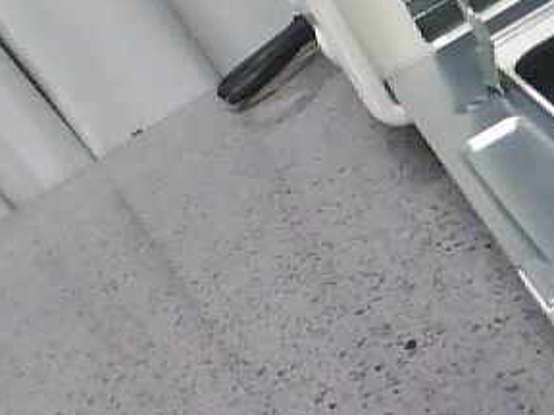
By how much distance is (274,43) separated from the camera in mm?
592

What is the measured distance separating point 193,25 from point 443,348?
0.455 metres

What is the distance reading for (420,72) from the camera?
0.322 m

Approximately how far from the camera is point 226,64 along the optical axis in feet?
2.242

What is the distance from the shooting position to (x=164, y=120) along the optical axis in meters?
0.655

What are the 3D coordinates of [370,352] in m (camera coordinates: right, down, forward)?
(0.027, 0.043, 0.278)

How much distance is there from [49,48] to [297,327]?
390 mm

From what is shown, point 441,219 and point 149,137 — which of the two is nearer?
point 441,219

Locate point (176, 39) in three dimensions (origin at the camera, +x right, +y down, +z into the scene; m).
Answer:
(-0.070, -0.116, 0.658)

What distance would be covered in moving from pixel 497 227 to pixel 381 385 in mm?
61

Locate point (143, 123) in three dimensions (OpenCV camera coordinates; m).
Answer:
(-0.094, -0.059, 0.667)

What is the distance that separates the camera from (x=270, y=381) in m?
0.296

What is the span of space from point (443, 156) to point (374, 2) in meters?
0.073

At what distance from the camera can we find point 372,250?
13.01 inches

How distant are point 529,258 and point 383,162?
183 mm

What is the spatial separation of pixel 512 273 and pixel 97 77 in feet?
1.429

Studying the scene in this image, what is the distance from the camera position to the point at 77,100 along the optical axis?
0.654 metres

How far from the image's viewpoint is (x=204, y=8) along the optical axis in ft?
2.193

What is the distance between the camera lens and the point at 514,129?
0.262 meters
